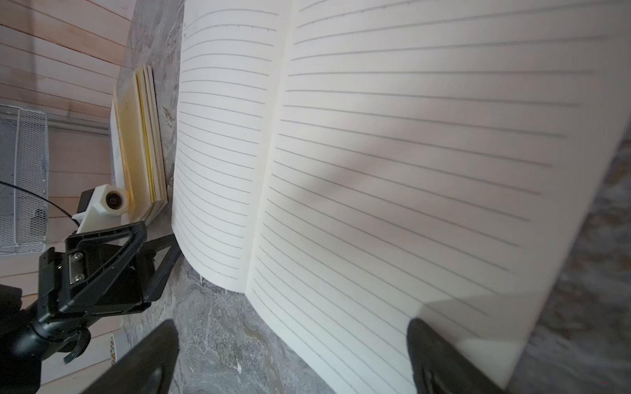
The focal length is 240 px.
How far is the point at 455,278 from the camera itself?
0.310 feet

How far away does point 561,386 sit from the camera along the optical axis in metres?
0.078

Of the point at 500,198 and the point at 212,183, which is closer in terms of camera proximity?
the point at 500,198

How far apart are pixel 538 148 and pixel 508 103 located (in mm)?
16

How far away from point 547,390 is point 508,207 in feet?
0.176

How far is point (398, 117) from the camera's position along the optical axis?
0.346 ft

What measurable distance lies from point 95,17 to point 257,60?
23.13 inches

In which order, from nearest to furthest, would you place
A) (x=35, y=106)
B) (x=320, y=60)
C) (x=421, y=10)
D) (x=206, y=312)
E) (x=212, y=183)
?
1. (x=421, y=10)
2. (x=320, y=60)
3. (x=212, y=183)
4. (x=206, y=312)
5. (x=35, y=106)

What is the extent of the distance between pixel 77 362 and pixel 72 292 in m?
0.631

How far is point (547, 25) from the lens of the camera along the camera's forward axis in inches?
3.07

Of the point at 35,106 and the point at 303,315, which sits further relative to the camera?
the point at 35,106

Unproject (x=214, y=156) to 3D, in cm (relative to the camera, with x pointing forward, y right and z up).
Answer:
(17.9, -7.9, 3.0)

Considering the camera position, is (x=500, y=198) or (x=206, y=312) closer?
(x=500, y=198)

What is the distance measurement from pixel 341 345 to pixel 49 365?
83.2 centimetres

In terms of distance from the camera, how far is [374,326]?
0.116 meters

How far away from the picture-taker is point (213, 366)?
0.747ft

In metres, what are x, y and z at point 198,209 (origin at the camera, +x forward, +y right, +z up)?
(0.200, -0.103, -0.011)

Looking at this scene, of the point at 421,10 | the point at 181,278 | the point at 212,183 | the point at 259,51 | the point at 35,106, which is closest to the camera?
the point at 421,10

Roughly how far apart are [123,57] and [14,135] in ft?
1.137

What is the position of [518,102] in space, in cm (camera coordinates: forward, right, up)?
(8.2, 6.5, 2.8)

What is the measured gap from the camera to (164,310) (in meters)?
0.329

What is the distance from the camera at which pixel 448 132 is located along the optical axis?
9.4cm

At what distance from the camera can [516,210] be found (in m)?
0.084
